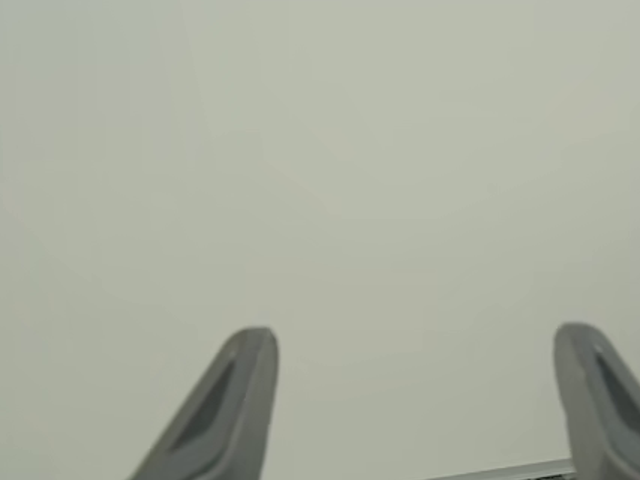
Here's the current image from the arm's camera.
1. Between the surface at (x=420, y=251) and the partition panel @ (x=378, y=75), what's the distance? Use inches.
about 6in
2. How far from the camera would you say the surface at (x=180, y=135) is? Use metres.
about 0.64m
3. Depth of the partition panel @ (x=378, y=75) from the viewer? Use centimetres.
about 63cm
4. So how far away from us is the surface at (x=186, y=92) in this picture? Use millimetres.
about 631mm
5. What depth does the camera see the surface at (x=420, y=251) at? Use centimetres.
about 68cm
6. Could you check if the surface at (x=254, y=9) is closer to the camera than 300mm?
nope
